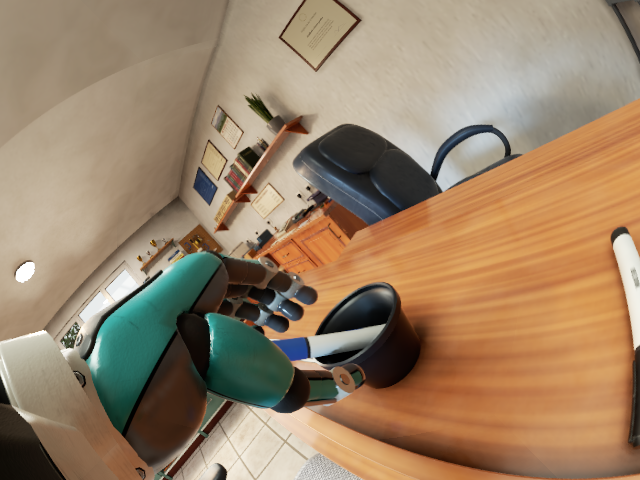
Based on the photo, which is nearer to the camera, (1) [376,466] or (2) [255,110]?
(1) [376,466]

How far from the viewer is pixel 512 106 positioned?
1044mm

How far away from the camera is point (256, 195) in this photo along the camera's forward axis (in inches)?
119.03

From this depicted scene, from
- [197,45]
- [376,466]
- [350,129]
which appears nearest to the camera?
[376,466]

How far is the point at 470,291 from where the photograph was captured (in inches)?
7.73

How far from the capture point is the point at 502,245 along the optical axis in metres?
0.203

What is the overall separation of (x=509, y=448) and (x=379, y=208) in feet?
2.423

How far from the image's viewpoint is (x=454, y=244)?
26.7cm

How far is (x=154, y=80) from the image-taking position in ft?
5.122

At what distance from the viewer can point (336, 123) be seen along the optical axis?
5.946 feet

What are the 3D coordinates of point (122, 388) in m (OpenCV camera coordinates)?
(-0.034, 0.025, 0.030)

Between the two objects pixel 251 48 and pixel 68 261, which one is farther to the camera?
pixel 68 261

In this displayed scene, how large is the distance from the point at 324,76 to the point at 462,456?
1.965m

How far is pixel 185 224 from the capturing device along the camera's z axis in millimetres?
4486

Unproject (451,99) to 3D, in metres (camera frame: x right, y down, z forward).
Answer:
(0.786, -0.839, 1.246)

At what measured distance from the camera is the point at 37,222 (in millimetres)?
1340

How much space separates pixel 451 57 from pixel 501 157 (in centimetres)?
68.2

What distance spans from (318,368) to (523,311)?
0.718ft

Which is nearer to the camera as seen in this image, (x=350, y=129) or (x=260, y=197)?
(x=350, y=129)

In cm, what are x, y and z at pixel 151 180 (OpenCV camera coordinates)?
(-238.3, -84.2, 304.9)

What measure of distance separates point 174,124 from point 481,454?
3265mm

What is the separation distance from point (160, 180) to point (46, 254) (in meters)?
2.022

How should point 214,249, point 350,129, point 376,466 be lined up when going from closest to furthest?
point 376,466, point 350,129, point 214,249
